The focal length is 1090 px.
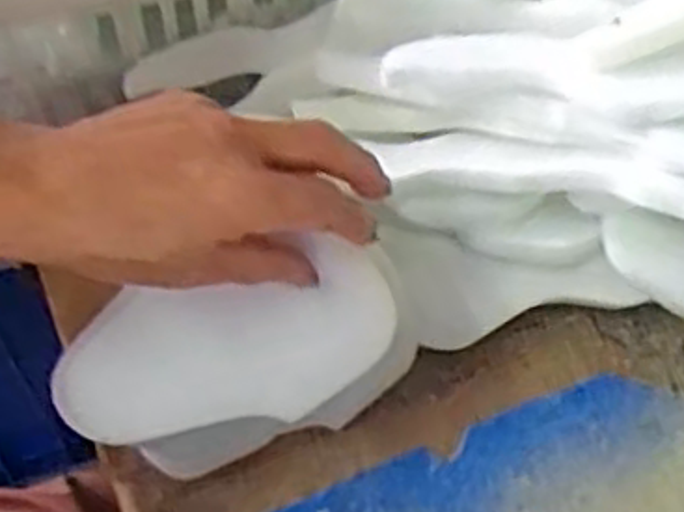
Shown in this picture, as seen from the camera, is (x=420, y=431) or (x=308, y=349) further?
(x=420, y=431)

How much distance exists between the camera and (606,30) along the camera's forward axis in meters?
0.49

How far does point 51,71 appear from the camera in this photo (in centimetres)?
64.1

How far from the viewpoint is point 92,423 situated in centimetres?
46.6

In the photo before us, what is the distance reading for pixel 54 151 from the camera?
412mm

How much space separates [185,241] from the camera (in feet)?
1.37

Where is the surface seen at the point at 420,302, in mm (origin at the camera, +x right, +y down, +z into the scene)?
(39, 23, 539)

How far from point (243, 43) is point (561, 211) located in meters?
0.21

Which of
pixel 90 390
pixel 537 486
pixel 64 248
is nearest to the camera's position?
pixel 64 248

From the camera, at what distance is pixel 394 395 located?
548 millimetres

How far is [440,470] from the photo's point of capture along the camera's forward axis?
0.53 meters

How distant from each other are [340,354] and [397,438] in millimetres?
92

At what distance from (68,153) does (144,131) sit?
0.03 metres

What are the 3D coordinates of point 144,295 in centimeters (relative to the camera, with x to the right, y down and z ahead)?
(-8.6, 1.7, 47.3)

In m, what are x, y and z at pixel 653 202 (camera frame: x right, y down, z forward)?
(0.142, -0.025, 0.496)

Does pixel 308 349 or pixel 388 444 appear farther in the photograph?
pixel 388 444

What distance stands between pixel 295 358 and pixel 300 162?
0.09 m

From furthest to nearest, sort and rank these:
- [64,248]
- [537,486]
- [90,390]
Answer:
[537,486]
[90,390]
[64,248]

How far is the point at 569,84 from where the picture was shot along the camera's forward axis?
50.6 cm

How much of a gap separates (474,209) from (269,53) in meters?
0.16

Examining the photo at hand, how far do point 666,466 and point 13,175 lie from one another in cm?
33.4

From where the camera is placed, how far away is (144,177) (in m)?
0.40
